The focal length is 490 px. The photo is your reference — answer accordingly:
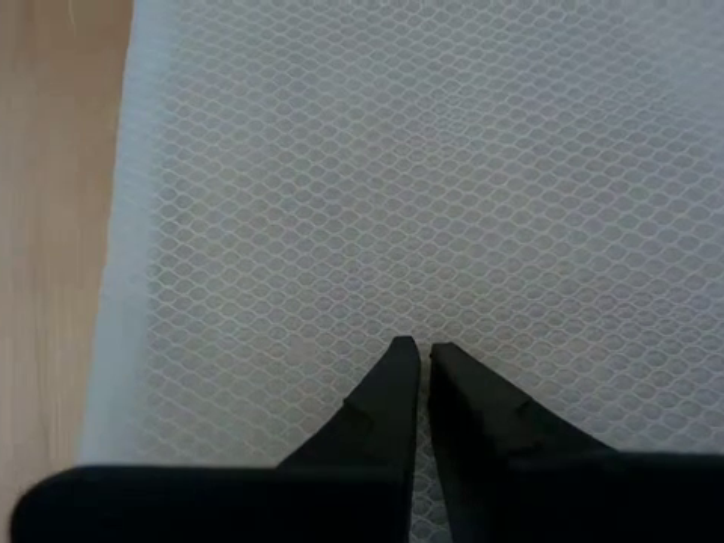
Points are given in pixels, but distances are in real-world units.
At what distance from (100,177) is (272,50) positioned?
0.177 feet

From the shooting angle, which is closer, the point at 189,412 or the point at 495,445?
the point at 495,445

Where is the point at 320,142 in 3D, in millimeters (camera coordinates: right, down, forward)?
(-10, -31, 119)

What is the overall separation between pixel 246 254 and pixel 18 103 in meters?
0.081

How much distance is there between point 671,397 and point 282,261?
88mm

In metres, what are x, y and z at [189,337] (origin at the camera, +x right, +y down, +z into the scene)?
(-0.038, 0.015, 0.108)

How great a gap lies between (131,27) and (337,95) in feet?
0.204

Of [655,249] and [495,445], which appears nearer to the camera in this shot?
[495,445]

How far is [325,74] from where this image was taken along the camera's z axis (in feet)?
0.401

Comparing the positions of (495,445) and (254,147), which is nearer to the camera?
(495,445)

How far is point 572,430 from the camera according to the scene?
0.061 m

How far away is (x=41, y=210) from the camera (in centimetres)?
12.4

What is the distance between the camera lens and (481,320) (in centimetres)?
10.6

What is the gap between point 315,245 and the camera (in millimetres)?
113

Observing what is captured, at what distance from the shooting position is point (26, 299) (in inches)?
4.66

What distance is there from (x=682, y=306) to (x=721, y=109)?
0.049 metres

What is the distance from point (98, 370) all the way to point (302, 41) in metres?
0.093

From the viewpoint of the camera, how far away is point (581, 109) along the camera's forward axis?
0.379ft

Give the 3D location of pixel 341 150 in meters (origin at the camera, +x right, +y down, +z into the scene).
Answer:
(-0.005, -0.029, 0.118)

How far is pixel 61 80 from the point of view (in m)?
0.133

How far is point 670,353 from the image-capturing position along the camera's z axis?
0.331 feet
